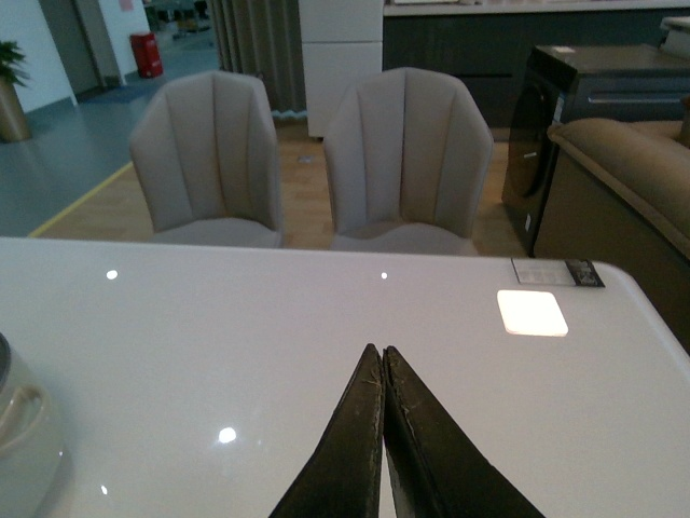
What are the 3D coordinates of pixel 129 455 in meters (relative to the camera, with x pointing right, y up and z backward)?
(-0.228, -0.204, -0.452)

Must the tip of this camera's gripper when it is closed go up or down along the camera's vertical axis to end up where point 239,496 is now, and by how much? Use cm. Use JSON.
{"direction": "down", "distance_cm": 20.4}

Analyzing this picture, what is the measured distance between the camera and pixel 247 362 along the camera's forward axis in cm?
56.8

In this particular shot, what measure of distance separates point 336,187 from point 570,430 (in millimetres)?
911

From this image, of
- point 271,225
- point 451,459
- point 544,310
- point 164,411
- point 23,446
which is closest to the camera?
point 451,459

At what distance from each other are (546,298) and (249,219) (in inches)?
41.50

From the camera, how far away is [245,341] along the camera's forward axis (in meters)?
0.60

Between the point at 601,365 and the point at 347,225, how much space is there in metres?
0.88

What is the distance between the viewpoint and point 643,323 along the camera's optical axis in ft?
2.04

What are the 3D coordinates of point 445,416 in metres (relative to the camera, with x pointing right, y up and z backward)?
(0.018, -0.027, -0.077)

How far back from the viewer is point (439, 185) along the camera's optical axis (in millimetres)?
1231

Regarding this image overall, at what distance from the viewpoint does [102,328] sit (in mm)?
623

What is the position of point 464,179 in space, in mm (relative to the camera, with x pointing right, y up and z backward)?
(325, 230, -1172)

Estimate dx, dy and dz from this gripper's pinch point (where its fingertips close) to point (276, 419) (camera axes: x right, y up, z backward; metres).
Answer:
(-0.086, -0.155, -0.389)

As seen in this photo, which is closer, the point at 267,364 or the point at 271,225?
the point at 267,364

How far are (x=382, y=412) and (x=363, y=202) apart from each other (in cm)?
125.1

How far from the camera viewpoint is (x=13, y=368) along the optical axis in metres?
0.38

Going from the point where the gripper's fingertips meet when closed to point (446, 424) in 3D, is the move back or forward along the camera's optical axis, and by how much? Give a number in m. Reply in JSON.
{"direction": "back", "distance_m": 0.026}

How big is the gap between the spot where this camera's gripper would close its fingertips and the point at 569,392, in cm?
51.8

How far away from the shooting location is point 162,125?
123.6 centimetres

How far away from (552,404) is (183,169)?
1202 mm

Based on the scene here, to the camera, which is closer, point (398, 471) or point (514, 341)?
point (398, 471)

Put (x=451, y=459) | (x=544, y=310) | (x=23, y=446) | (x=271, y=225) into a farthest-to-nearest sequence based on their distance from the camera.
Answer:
(x=271, y=225)
(x=544, y=310)
(x=23, y=446)
(x=451, y=459)

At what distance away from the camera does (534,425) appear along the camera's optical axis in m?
0.48

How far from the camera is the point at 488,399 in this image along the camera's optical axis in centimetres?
51.3

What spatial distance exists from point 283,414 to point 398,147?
2.994 feet
